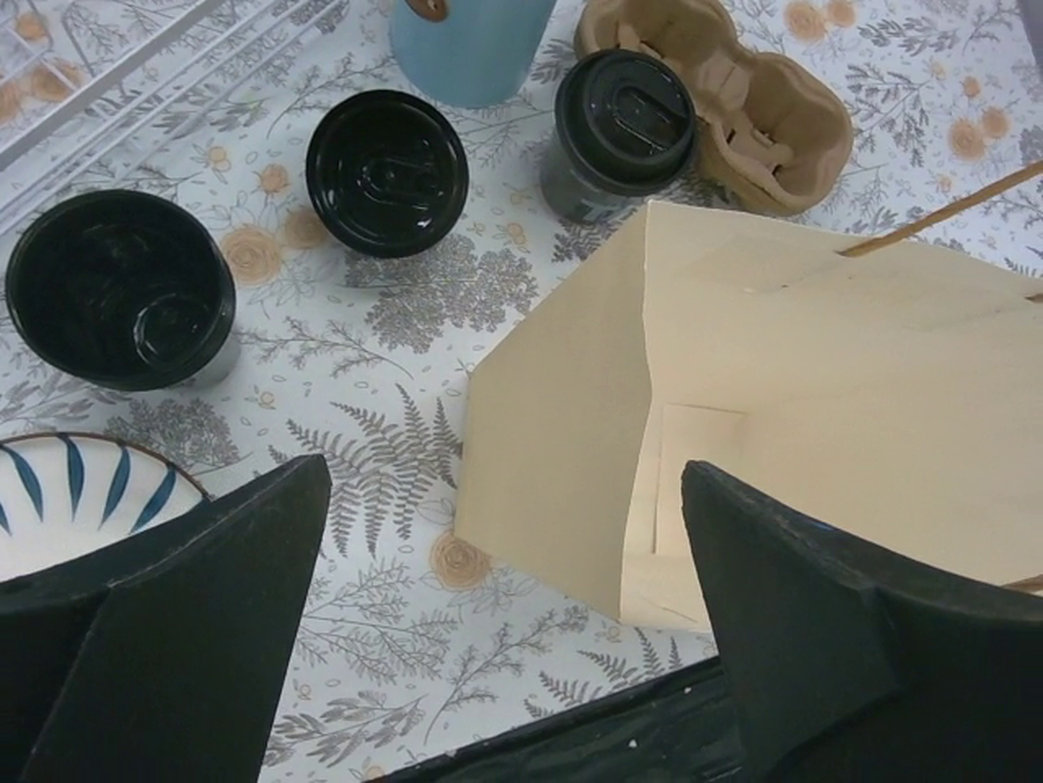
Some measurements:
Hey, how wide's the lid seen at (385, 155) in centimeters? 8.9 cm
At what distance from the camera does the bag seen at (867, 390) appear in centimeters? 34.2 cm
What's the distance from my viewpoint to the lid seen at (385, 155) in centimeters? 36.3 cm
Camera distance of the lidless black cup seen at (121, 289) in centimeters? 33.8 cm
